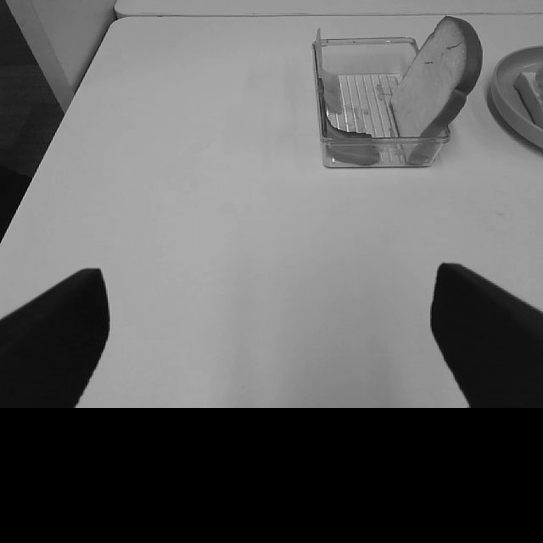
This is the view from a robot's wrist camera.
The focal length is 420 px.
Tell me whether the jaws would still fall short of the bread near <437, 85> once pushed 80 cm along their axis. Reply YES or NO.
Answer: NO
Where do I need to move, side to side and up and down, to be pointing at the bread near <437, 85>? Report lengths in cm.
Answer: right: 17.6 cm; up: 1.5 cm
